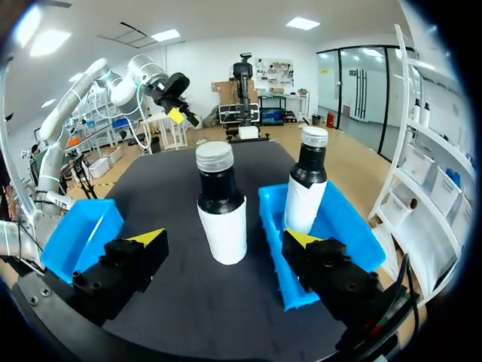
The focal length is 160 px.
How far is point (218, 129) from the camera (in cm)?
359.6
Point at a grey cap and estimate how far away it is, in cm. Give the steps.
Position in the image: (215, 157)
Opposite edges: (197, 159), (232, 154)
Apparent span = √((232 - 197)² + (159 - 154)²) = 35 px
True span ≈ 3.6 cm
Distance = focal length · true span / apparent span = 160 · 3.6 / 35 = 16.5 cm
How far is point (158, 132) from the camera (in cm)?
394.7
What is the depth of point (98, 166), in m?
1.995
